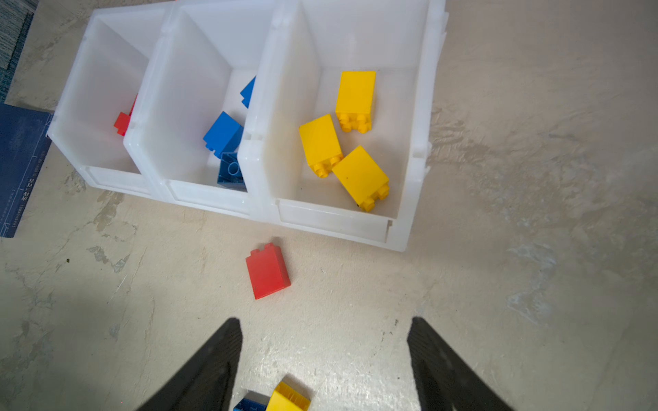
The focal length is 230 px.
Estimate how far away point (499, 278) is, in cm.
18.6
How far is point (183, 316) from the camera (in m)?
0.250
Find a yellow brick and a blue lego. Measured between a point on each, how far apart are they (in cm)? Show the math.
Yellow brick: at (364, 180), depth ≈ 19.2 cm
Blue lego: at (222, 137), depth ≈ 25.6 cm
Gap across the image ≈ 15.4 cm
Depth gap = 25.6 - 19.2 = 6.4 cm
Total distance = √(gap across the image² + depth gap²) = √(15.4² + 6.4²) = 16.7 cm
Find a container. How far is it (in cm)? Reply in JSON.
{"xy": [122, 33], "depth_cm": 27.0}
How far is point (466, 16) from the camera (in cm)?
23.2
